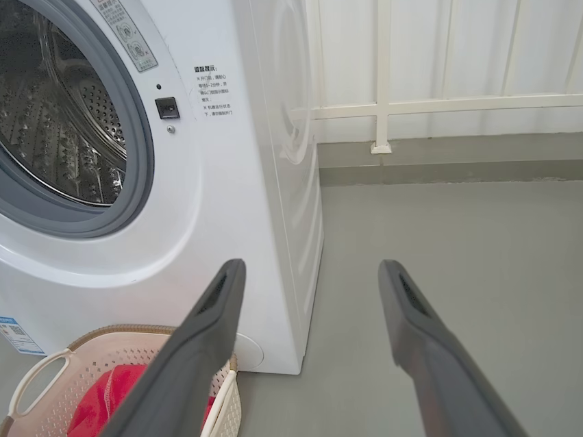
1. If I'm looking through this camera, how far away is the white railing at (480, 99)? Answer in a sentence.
From where the picture was taken, the white railing at (480, 99) is about 106.6 cm away.
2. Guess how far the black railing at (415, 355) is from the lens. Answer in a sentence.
This image doesn't seem to have a black railing in it.
